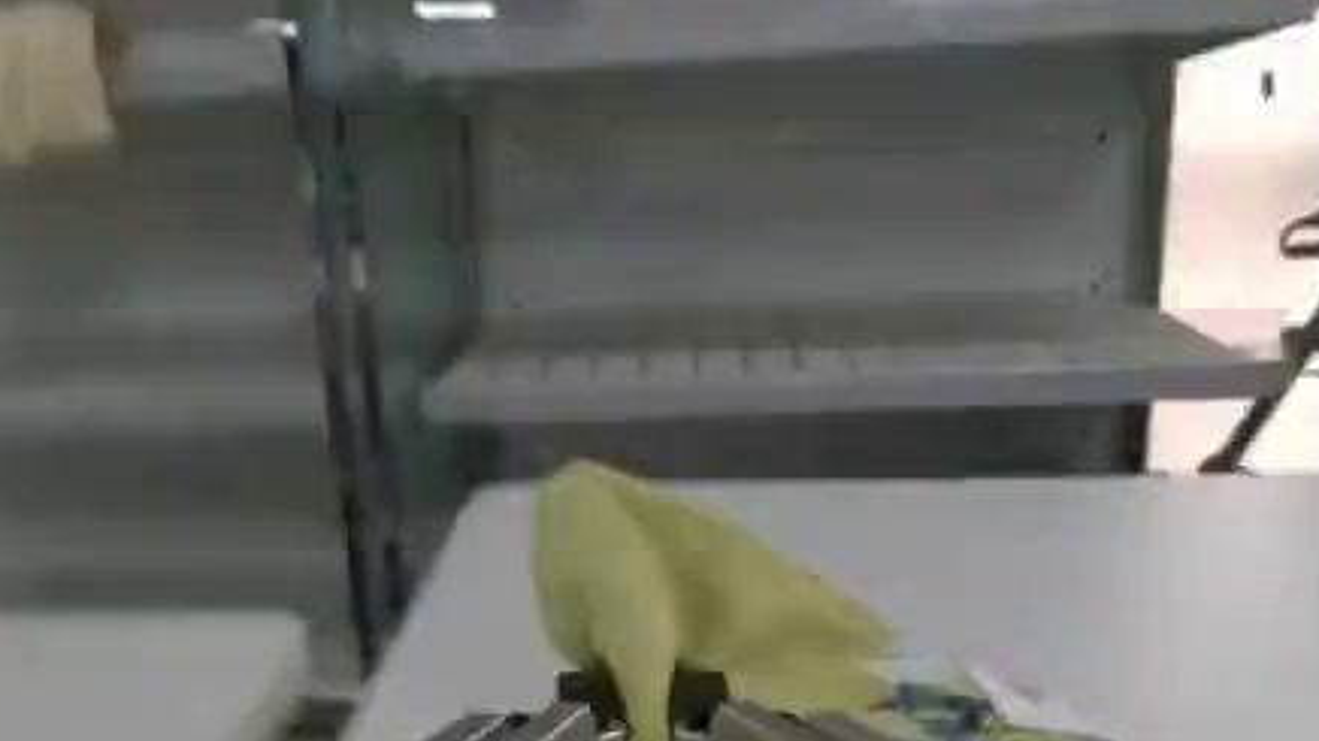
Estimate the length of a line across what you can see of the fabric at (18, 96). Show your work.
Real span: about 15.4 cm
Opposite edges: (3, 8), (29, 160)
Span in pixels = sqrt((29 - 3)^2 + (160 - 8)^2) = 154 px
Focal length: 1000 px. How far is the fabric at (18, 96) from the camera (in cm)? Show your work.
Distance = focal length * real span / span in pixels = 1000 * 15.4 / 154 = 100.0 cm
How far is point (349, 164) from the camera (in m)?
0.933
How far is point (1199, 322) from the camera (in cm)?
129.6
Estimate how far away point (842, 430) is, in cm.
140.0
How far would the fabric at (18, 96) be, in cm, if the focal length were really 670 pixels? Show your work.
Distance = focal length * real span / span in pixels = 670 * 15.4 / 154 = 67.0 cm
